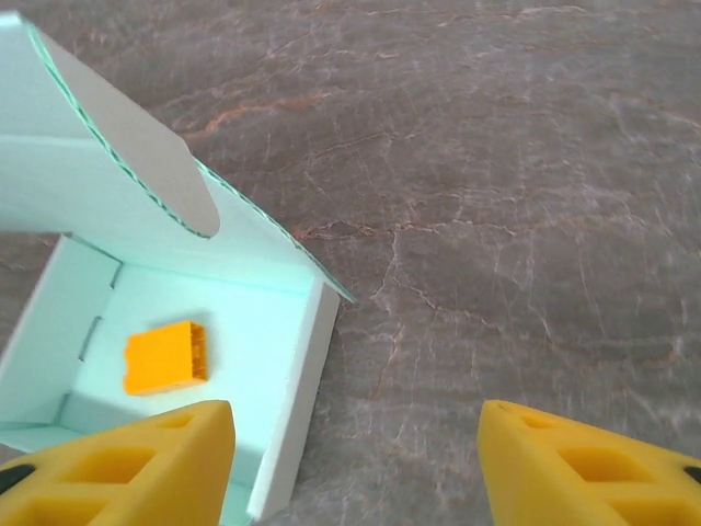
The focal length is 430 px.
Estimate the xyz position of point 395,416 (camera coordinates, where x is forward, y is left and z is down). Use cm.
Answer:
(20.3, -1.9, 7.5)

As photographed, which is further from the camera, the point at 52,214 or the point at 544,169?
the point at 544,169

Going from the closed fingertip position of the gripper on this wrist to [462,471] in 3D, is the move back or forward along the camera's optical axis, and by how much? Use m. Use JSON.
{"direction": "forward", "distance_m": 0.095}

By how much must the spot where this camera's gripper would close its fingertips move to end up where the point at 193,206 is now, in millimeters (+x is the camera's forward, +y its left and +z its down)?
(-13, 31, -45)

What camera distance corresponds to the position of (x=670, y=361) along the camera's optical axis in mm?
186

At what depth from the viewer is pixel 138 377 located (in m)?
0.22

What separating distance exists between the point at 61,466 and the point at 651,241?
0.783 feet

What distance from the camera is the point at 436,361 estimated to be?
0.21 m

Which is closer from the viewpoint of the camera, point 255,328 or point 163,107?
point 255,328

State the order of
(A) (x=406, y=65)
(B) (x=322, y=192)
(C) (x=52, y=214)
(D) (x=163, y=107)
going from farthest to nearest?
(D) (x=163, y=107) → (A) (x=406, y=65) → (B) (x=322, y=192) → (C) (x=52, y=214)

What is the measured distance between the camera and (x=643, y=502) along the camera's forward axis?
58mm

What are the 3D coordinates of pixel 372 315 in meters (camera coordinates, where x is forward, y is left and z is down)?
(0.223, -0.009, 0.029)

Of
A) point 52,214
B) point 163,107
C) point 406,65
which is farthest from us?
point 163,107

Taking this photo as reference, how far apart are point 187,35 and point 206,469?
0.36 m

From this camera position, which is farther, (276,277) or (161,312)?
(161,312)

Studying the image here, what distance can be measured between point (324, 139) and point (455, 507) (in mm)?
213

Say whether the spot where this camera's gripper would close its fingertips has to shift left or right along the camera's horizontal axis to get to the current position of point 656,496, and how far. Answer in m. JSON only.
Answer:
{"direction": "right", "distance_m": 0.041}

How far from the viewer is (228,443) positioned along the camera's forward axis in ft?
0.30

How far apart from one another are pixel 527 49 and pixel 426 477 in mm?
249

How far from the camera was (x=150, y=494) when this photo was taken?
0.194ft

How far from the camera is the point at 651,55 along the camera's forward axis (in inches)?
9.54

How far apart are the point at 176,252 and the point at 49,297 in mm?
81

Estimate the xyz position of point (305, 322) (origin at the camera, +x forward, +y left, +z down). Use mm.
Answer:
(186, 22, 27)

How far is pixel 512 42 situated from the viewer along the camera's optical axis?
0.876ft

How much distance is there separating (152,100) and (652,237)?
33.7cm

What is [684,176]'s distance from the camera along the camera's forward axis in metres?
0.21

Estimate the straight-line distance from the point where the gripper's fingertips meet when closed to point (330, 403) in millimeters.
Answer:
124
